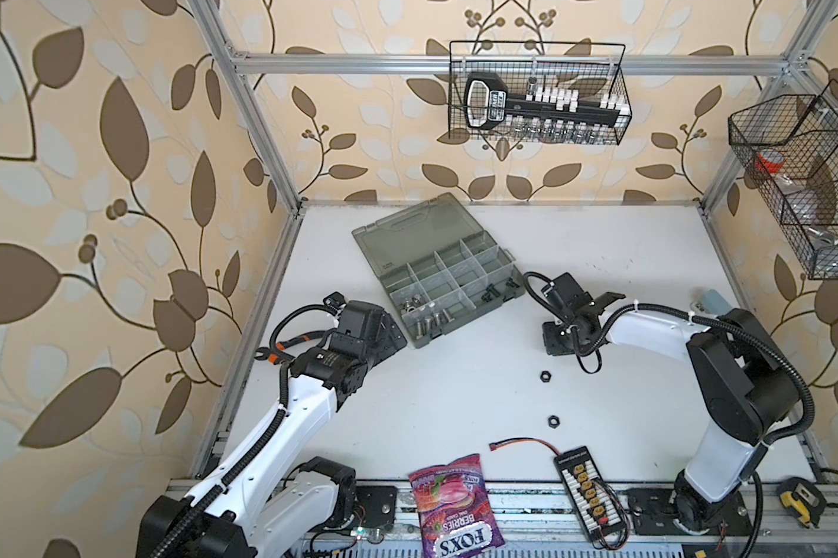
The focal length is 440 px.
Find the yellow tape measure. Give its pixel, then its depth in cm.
(792, 493), 74.5 cm
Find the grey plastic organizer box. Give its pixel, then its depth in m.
(437, 267), 1.082 m
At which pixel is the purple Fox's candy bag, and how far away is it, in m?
(458, 521), 0.719 m
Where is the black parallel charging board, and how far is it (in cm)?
(595, 508), 73.6 cm
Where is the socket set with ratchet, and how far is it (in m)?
(533, 114), 0.850 m
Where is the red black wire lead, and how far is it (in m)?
(492, 445), 0.824 m
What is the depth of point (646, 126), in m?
1.06
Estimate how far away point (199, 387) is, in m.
0.86
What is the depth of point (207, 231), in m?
0.89
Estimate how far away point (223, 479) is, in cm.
43.0
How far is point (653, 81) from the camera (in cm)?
98.0
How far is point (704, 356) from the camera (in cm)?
48.9
